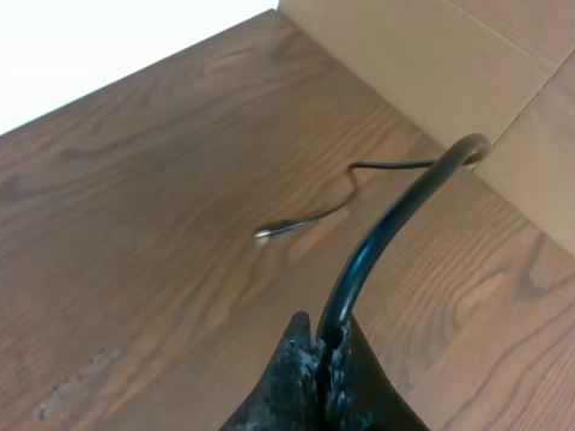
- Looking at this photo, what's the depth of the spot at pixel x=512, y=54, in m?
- 0.39 metres.
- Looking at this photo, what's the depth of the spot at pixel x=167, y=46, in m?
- 0.56 metres.
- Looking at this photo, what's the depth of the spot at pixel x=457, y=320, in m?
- 0.42 metres.
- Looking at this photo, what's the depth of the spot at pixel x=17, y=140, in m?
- 0.49 metres.
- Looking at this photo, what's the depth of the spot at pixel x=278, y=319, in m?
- 0.41 metres.
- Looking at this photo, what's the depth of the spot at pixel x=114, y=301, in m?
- 0.41 metres.
